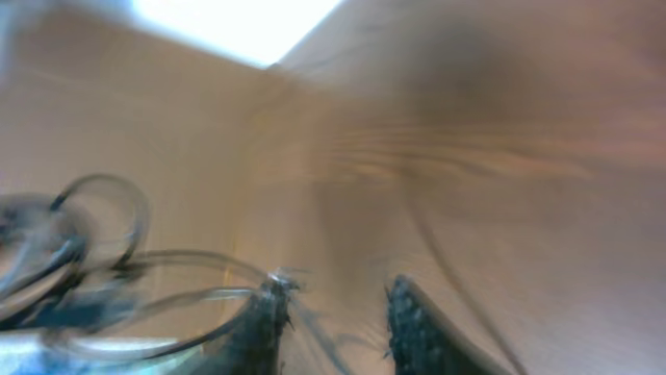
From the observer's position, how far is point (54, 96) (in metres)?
0.769

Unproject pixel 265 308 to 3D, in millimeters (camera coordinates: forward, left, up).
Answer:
(77, 15, -28)

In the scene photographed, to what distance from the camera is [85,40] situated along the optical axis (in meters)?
0.803

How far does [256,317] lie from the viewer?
7.2 centimetres

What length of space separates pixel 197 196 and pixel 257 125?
0.817 ft

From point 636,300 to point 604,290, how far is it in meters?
0.014

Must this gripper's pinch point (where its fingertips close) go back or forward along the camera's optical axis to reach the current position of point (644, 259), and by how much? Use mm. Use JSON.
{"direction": "forward", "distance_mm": 79}

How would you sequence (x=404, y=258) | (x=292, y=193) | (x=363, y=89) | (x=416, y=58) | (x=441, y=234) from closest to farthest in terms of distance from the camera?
(x=441, y=234) < (x=404, y=258) < (x=416, y=58) < (x=363, y=89) < (x=292, y=193)

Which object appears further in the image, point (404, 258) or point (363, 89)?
point (363, 89)

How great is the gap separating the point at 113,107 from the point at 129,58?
13.2 centimetres

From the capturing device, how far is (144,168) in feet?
2.771

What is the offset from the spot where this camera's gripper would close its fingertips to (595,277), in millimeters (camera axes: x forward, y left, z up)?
(96, -152, -18)

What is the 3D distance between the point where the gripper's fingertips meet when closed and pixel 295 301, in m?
0.464

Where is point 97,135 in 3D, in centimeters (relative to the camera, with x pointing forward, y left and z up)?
(80.1, 55.6, 11.9)

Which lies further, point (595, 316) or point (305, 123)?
point (305, 123)

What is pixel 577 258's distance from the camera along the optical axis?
0.201 metres

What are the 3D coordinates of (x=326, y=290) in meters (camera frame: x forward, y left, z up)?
(0.453, 0.005, -0.140)

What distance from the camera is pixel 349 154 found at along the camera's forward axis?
18.09 inches

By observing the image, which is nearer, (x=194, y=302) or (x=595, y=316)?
(x=595, y=316)

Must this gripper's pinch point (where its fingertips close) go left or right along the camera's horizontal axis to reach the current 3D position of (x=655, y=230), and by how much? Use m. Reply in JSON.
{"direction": "right", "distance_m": 0.167}

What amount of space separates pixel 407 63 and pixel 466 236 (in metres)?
0.208

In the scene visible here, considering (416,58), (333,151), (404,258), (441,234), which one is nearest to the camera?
(441,234)

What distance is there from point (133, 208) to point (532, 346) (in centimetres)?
87.1

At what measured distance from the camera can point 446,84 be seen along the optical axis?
318mm

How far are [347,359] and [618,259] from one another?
29.4 centimetres

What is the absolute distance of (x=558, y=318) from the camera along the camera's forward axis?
20.5 centimetres

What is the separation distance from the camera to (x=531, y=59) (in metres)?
0.246
